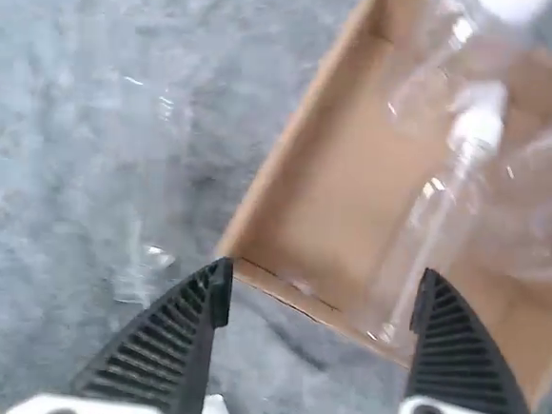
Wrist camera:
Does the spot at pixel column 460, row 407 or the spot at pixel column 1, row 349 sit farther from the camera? The spot at pixel column 1, row 349 is the more distant one.
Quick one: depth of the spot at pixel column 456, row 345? 3.8 inches, roughly.
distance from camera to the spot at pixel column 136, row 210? The camera is 9.8 inches from the spot at pixel column 136, row 210.
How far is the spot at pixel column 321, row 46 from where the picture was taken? I'd say 9.9 inches.
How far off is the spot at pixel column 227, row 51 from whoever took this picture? 10.0 inches.
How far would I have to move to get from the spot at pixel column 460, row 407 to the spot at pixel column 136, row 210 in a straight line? That's roughly 8.2 inches.
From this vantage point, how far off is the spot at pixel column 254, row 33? It's about 10.1 inches away.
